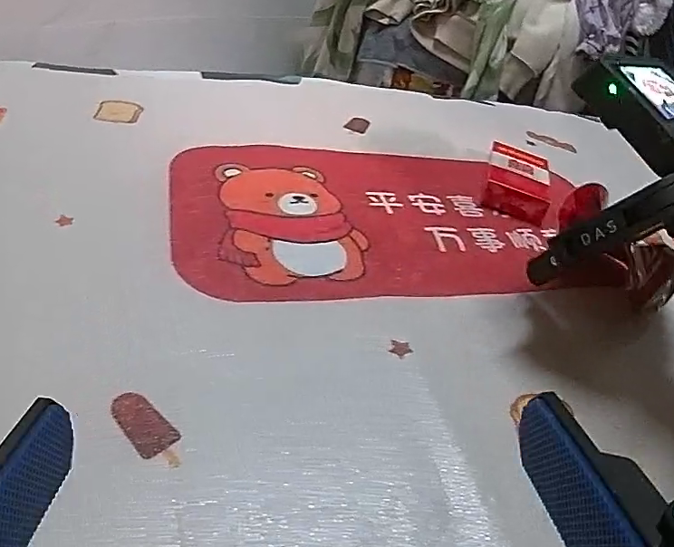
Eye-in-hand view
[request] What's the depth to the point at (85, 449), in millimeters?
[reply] 214
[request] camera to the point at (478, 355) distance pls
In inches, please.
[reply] 12.2
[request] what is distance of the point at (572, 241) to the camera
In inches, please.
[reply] 11.4
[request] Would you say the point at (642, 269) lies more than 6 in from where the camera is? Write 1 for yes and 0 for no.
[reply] 1
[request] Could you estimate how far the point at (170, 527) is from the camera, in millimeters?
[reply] 199
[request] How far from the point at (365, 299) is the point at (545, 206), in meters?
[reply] 0.199
